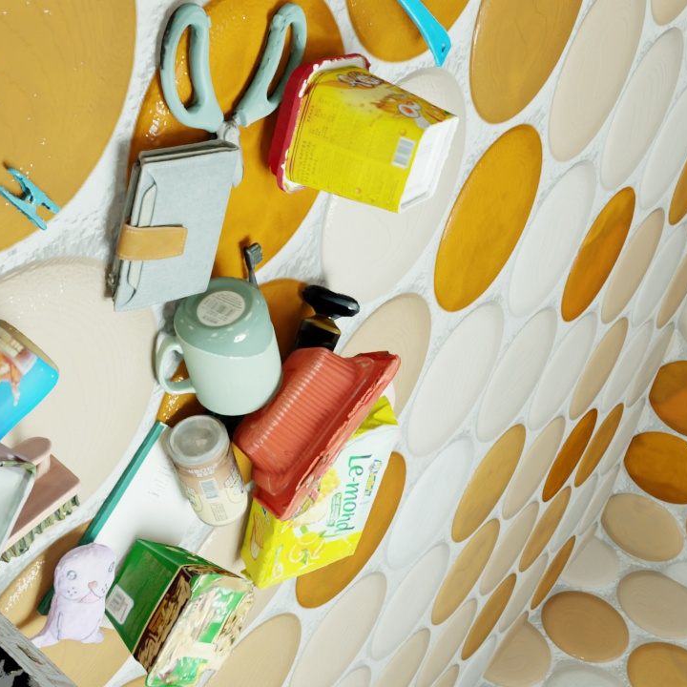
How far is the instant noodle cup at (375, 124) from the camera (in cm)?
74.3
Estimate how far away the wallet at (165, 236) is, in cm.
68.1
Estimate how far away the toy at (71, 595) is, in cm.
79.1
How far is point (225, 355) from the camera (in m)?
0.73
